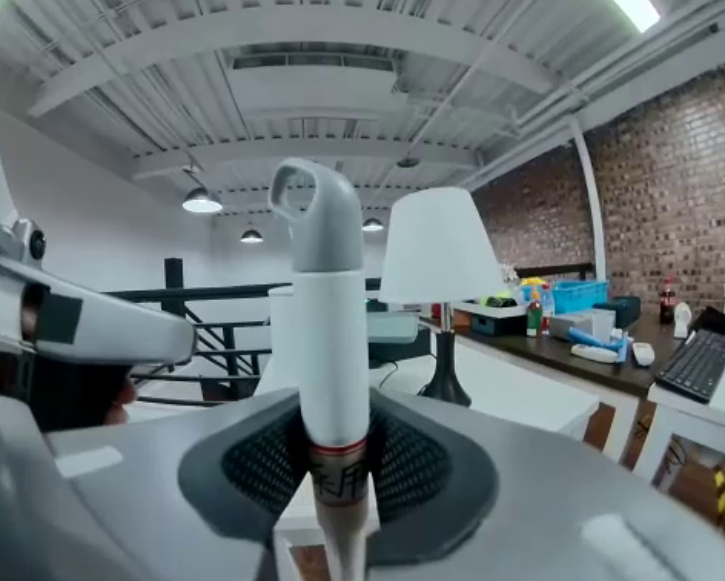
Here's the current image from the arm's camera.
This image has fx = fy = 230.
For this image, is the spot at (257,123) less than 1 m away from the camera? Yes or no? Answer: no
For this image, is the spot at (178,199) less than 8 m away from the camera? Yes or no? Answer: yes
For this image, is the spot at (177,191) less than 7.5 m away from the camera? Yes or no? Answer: yes
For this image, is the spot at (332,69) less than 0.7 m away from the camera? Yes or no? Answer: no
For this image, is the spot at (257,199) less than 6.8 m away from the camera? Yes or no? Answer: yes
